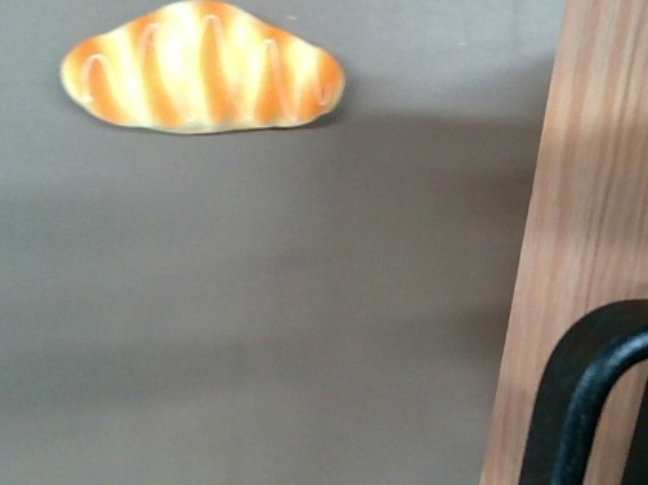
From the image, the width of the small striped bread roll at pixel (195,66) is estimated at 6.2 centimeters.
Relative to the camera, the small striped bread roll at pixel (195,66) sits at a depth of 28.2 centimeters.
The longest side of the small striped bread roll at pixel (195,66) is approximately 13.3 centimeters.
